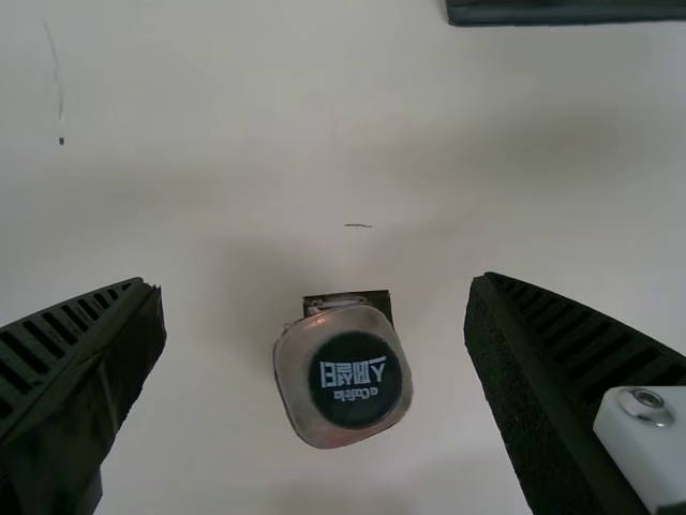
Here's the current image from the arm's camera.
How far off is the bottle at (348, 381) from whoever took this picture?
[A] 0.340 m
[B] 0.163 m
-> [B]
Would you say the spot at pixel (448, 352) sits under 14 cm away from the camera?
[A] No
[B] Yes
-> [A]
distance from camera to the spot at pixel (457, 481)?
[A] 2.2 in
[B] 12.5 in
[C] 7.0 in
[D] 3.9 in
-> [B]
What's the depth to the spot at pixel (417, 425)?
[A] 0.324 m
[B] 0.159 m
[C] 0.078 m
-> [A]
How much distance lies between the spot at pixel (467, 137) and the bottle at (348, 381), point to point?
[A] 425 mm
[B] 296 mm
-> [B]
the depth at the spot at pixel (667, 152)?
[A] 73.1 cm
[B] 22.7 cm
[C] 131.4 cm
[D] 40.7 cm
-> [D]
